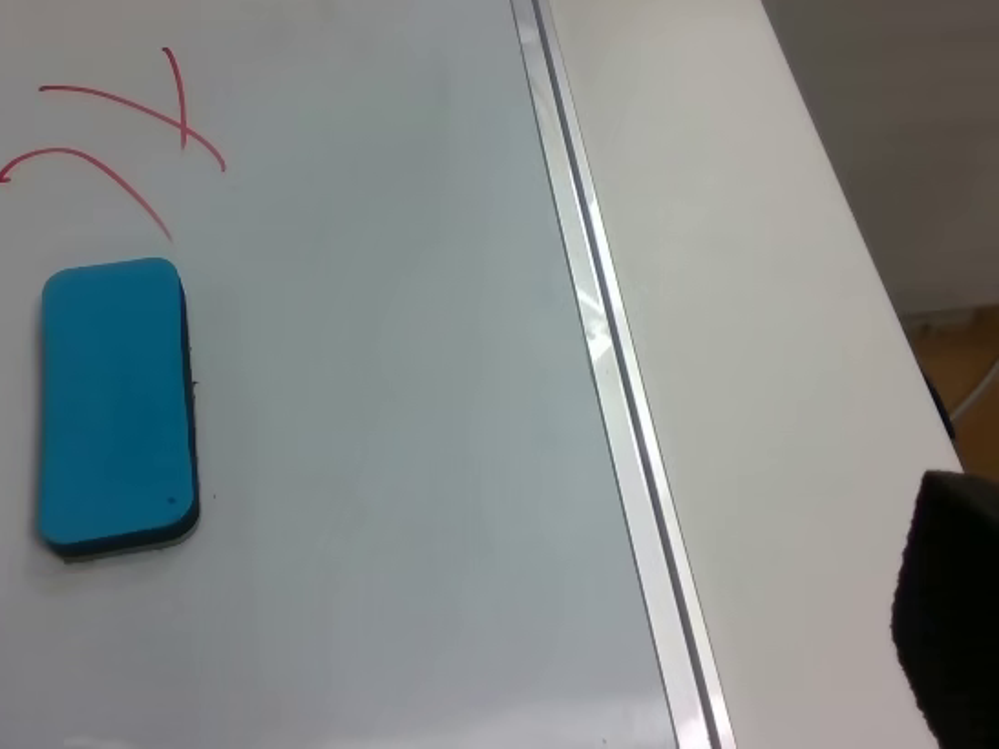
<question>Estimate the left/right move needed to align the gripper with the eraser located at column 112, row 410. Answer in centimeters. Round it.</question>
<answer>Left by 10 cm</answer>
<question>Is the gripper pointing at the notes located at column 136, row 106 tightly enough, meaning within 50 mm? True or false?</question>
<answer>False</answer>
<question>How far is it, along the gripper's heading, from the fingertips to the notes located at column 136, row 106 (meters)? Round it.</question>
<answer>Around 0.43 m</answer>
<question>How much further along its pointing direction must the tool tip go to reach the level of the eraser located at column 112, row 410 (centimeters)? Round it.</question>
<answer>Around 26 cm</answer>
